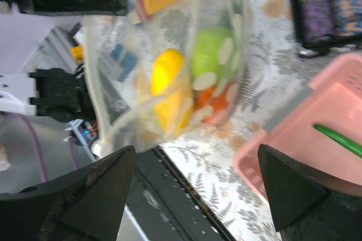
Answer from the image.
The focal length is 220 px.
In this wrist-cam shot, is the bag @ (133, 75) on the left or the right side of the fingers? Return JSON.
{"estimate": "left"}

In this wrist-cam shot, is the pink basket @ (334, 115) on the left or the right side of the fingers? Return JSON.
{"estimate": "right"}

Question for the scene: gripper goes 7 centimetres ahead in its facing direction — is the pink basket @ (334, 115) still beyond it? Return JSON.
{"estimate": true}

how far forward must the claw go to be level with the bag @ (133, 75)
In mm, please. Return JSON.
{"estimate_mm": 312}

